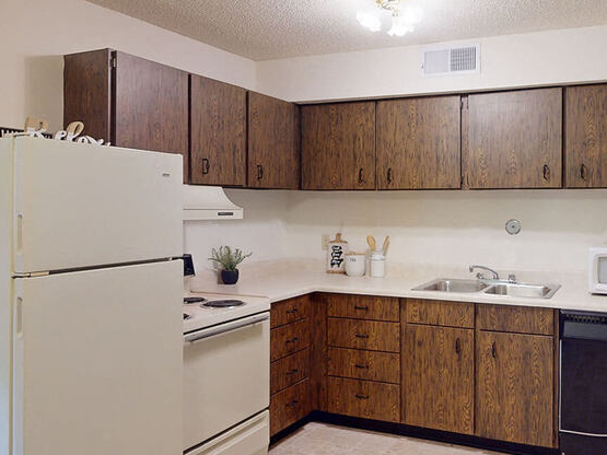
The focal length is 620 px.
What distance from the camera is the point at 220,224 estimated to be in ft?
13.4

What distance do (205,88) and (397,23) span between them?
1.12 metres

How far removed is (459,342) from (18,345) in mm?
2440

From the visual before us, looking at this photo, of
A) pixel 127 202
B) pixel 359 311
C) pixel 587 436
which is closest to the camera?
pixel 127 202

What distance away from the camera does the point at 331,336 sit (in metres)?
3.95

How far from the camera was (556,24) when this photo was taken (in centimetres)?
351

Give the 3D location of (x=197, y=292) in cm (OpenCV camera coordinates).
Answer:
(-63, 39, 373)

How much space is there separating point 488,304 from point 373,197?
4.41 ft

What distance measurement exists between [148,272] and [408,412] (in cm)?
205

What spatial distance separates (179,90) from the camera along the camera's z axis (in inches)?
128

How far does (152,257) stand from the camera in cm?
244

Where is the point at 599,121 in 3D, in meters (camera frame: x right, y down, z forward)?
(1.71, -0.61, 3.55)

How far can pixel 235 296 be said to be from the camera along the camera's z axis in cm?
345

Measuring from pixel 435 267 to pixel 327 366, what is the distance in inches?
41.0

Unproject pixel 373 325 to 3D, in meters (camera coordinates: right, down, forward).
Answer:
(0.43, 0.60, 3.83)

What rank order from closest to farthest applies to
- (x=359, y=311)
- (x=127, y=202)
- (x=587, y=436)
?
(x=127, y=202) → (x=587, y=436) → (x=359, y=311)

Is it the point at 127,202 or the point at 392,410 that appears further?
the point at 392,410

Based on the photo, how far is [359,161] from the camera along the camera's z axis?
4210 millimetres

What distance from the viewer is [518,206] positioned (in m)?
4.05

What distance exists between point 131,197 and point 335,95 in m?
2.22

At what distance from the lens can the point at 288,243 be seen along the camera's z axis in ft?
15.9

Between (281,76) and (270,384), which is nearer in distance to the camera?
(270,384)

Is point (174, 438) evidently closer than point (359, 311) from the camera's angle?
Yes
